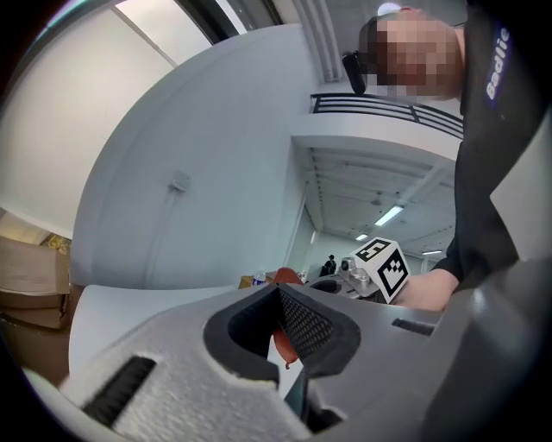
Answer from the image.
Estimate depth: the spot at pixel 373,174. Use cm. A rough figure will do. 184 centimeters
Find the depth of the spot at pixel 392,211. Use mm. 2031 millimeters
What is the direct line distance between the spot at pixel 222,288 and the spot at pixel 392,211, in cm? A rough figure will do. 298 centimeters
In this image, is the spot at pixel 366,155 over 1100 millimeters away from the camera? yes
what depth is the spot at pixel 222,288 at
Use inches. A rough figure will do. 28 inches
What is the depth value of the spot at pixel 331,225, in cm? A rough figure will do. 470 centimeters
